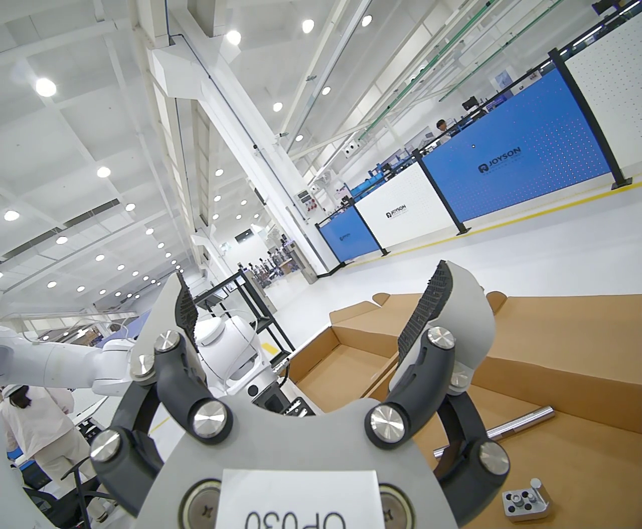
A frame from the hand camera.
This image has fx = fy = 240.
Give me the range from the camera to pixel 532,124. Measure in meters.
1.810

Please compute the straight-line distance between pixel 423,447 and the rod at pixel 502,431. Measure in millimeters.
111

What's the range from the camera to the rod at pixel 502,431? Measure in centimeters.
27.1

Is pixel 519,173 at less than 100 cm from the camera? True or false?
false

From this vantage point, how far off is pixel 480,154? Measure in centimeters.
219.1

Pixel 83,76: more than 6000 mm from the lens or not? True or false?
false

